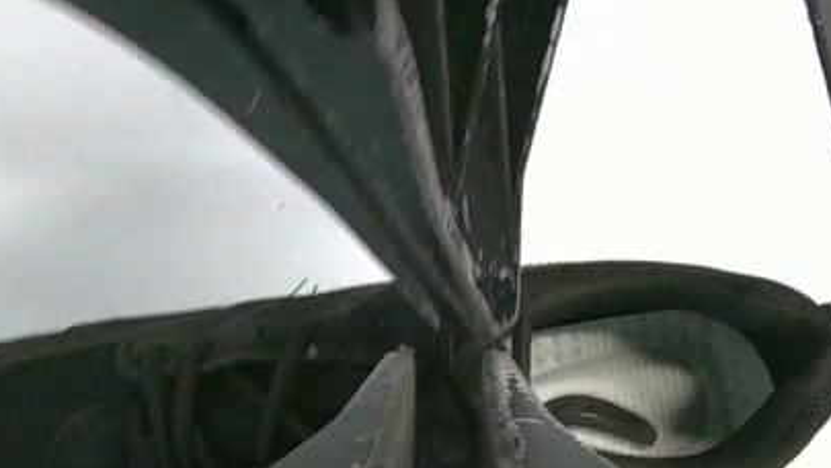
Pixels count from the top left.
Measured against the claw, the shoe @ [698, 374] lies right.
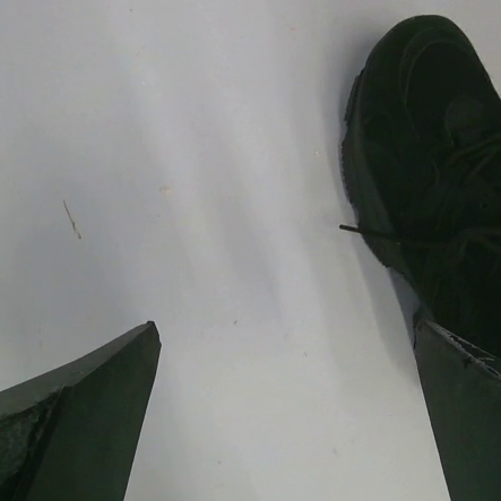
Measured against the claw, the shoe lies right.
